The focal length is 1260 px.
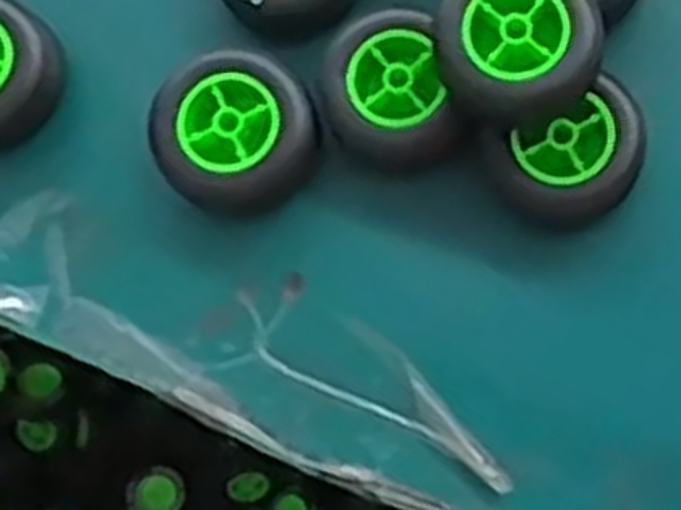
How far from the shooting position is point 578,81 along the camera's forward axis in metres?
0.36

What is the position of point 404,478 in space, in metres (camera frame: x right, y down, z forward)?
(0.020, 0.066, 0.383)

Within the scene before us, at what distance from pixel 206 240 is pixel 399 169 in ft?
0.21

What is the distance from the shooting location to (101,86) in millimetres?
421

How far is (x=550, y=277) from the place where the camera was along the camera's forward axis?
1.285 feet

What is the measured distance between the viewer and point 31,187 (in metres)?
0.42

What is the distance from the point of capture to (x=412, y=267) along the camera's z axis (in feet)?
1.30

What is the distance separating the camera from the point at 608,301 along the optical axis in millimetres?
391

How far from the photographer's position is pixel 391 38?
0.38m

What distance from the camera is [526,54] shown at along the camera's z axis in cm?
35.8

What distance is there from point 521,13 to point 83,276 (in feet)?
0.53

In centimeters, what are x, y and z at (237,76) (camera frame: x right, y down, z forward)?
(-3.0, -5.5, 39.0)

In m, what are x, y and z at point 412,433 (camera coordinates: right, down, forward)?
(0.023, 0.053, 0.384)

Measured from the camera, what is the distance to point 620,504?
374 mm
